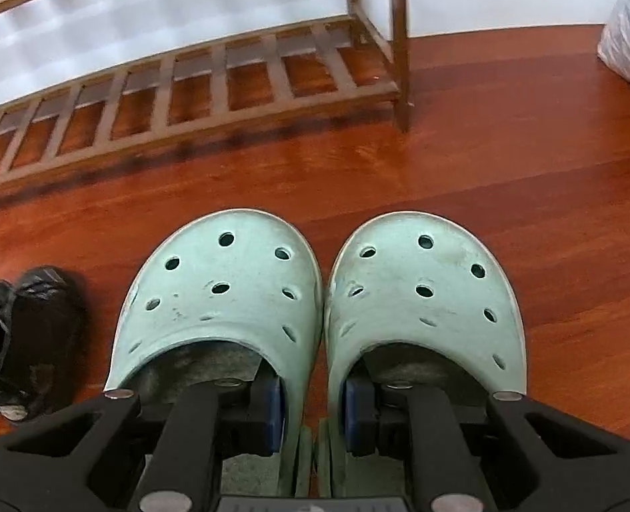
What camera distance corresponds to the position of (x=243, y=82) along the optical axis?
0.655 m

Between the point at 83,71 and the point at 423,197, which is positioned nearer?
the point at 423,197

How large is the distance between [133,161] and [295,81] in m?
0.240

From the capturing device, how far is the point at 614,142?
1.636 ft

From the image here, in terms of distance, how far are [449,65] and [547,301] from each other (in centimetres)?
39.7

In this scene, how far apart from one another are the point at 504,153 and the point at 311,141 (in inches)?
8.44

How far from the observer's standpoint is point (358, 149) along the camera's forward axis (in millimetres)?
530

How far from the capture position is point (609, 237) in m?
0.411

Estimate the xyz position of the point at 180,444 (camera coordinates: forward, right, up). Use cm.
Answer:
(7.1, -2.1, -2.9)

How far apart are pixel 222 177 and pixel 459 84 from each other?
328 millimetres

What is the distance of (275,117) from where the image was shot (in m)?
0.505

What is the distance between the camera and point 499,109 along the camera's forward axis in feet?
1.828

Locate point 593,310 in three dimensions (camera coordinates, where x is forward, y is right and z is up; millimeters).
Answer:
(364, 230, -47)

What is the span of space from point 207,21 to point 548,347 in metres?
0.587

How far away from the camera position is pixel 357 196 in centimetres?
48.1

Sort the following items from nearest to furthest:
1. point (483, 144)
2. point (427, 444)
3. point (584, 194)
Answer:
point (427, 444), point (584, 194), point (483, 144)

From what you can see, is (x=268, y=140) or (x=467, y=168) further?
(x=268, y=140)

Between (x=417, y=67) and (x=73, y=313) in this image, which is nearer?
(x=73, y=313)

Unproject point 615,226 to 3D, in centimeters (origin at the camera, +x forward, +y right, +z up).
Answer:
(41.9, 29.2, 2.7)

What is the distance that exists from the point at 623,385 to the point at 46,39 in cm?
78.8

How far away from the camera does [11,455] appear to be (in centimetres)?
6.0

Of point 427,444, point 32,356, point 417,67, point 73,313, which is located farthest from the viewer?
point 417,67

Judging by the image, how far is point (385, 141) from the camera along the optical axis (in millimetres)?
534
